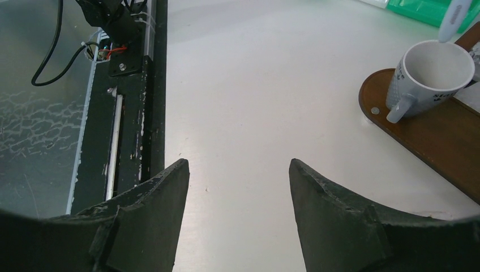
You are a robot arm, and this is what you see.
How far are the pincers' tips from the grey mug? 28.8 centimetres.
